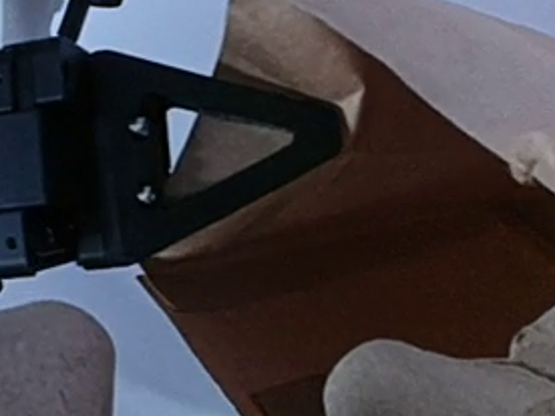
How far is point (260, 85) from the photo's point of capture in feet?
0.742

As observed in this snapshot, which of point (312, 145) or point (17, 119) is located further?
point (312, 145)

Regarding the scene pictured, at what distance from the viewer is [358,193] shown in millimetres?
255

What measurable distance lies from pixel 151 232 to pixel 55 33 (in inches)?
3.32

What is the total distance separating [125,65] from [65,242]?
0.057 m

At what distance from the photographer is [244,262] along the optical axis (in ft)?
0.805

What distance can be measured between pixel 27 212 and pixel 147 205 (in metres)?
0.041

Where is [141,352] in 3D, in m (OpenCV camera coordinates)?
(-0.140, 0.152, 0.705)

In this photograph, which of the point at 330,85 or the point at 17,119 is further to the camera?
the point at 330,85

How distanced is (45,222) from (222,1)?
423mm

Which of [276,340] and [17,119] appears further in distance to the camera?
[276,340]

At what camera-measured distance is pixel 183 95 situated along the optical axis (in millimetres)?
212

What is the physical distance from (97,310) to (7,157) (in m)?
0.517

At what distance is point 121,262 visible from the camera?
0.208 meters

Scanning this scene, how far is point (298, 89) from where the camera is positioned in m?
0.227

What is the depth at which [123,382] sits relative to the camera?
719 millimetres

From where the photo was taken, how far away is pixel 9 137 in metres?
0.179

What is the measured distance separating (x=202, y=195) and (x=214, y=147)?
0.020 meters

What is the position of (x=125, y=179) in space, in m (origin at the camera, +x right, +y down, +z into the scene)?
(-0.046, -0.008, 0.208)

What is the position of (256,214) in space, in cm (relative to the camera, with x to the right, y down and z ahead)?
(-0.7, 0.2, 23.8)

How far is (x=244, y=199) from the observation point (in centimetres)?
21.9
